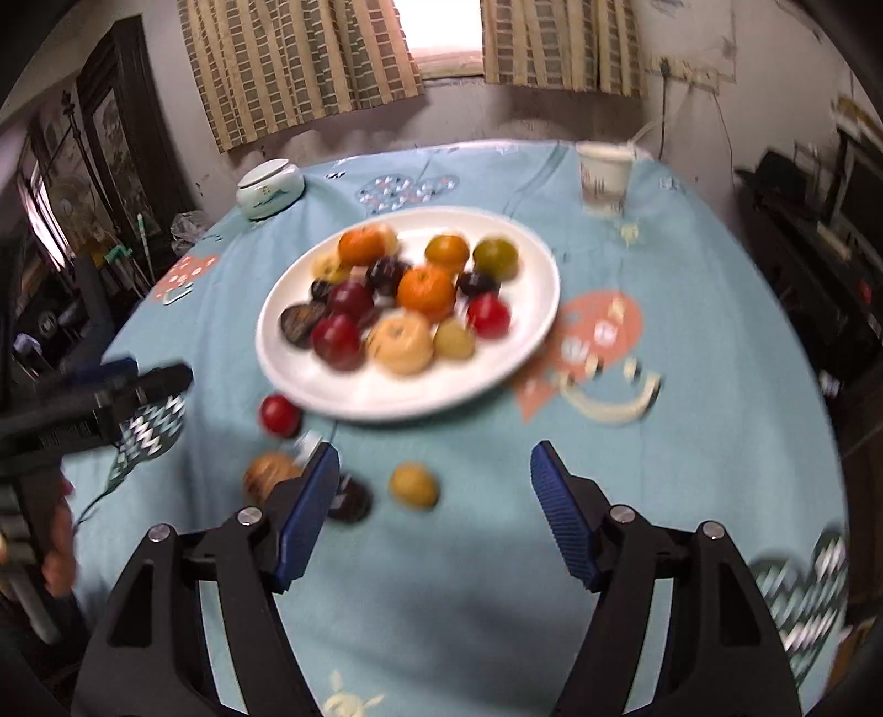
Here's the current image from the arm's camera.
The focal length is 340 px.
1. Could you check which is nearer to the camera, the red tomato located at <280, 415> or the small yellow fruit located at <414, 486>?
The small yellow fruit.
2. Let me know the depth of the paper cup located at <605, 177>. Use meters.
0.311 m.
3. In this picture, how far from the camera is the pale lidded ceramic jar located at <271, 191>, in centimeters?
50.0 cm.
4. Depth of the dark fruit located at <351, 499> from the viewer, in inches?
6.9 in.
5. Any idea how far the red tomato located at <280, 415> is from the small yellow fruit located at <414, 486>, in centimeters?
11.0 cm.
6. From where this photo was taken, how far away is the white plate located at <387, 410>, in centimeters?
19.3 cm.
